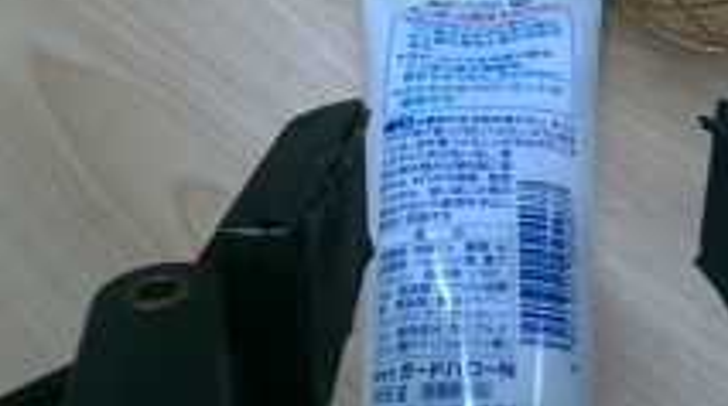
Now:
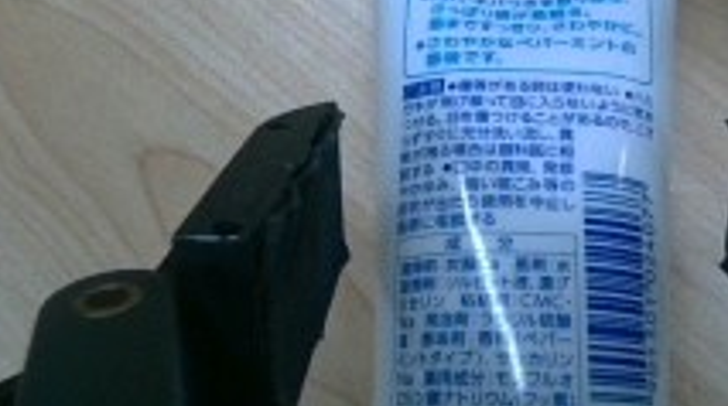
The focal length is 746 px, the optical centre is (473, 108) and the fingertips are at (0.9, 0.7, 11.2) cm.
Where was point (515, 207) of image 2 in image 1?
[466, 206]
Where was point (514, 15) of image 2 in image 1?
[469, 68]
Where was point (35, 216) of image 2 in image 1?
[93, 240]
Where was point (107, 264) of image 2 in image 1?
[151, 263]
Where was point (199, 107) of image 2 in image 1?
[225, 151]
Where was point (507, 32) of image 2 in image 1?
[463, 81]
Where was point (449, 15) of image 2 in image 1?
[419, 70]
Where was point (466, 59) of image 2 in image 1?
[431, 101]
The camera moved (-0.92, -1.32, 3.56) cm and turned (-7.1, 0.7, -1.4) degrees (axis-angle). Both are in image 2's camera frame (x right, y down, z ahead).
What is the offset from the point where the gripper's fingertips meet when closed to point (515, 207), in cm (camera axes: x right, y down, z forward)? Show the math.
In image 1: (466, 206)
Lens distortion: small
Corrected for the turn = (466, 206) rotated by (7.1, -0.7, 1.4) degrees = (456, 113)
Parallax in y = 113 - 207 = -94 px
Pixels from centre = 113 - 108 = 5 px
Depth = (focal length * move down - pixels from centre * move ahead) / parallax = (746 * (-1.32) - 5 * 3.56) / (-94) = (-984.72 - 17.8) / (-94) = -1002.52 / (-94) = 10.7 cm
Right of the camera = (x - centre x) * depth / focal length = (515 - 473) * 10.7 / 746 = 0.6 cm
Down from the camera = (y - centre y) * depth / focal length = (207 - 108) * 10.7 / 746 = 1.4 cm
Offset = (right, down, depth) - fingertips = (0.6, 1.4, 10.7) - (0.9, 0.7, 11.2) = (-0.3, 0.7, -0.5) cm
Is that point where the fingertips would close? yes
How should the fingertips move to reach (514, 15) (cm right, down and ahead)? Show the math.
In image 1: (469, 68)
Lens distortion: small
Corrected for the turn = (469, 68) rotated by (7.1, -0.7, 1.4) degrees = (462, -26)
Parallax in x = 462 - 514 = -52 px
Pixels from centre = 462 - 473 = -11 px
Depth = (focal length * move right - pixels from centre * move ahead) / parallax = (746 * (-0.92) - (-11) * 3.56) / (-52) = (-686.32 - (-39.16)) / (-52) = -647.16 / (-52) = 12.4 cm
Right of the camera = (x - centre x) * depth / focal length = (514 - 473) * 12.4 / 746 = 0.7 cm
Down from the camera = (y - centre y) * depth / focal length = (15 - 108) * 12.4 / 746 = -1.5 cm
Offset = (right, down, depth) - fingertips = (0.7, -1.5, 12.4) - (0.9, 0.7, 11.2) = (-0.2, -2.2, 1.2) cm
Is that point where the fingertips would close? no
